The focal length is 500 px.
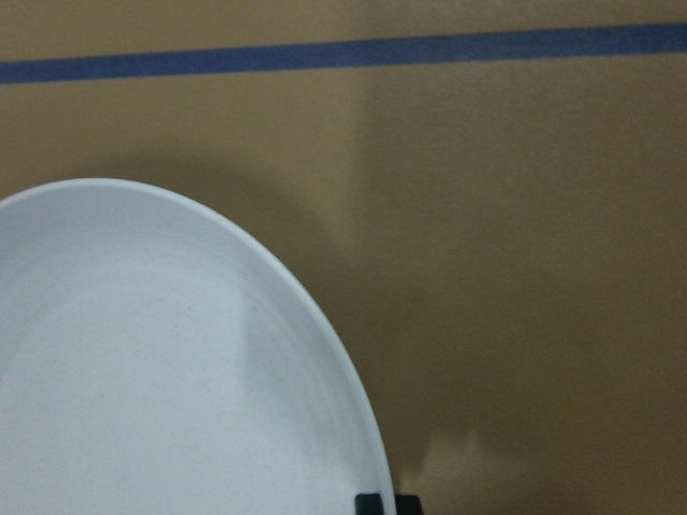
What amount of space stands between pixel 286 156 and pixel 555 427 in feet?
0.46

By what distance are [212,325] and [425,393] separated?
0.08m

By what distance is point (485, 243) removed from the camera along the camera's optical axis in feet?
0.59

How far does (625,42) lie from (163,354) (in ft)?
0.67

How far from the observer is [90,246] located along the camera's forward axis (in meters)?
0.19

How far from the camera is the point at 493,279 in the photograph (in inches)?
7.02

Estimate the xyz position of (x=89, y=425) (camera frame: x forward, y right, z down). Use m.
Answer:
(0.203, -0.104, 0.069)

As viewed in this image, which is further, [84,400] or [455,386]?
[84,400]

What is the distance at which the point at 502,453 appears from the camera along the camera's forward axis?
176mm

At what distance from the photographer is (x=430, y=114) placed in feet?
0.60

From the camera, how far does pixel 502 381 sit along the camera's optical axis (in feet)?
0.58

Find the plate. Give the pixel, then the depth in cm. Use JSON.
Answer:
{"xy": [161, 364], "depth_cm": 19.5}

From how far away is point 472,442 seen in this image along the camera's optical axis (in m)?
0.18

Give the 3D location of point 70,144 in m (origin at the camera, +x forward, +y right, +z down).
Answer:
(0.216, -0.119, -0.049)

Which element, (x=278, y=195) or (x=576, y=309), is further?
(x=278, y=195)

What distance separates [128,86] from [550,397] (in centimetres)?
20.7

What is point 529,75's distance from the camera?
17.7 cm
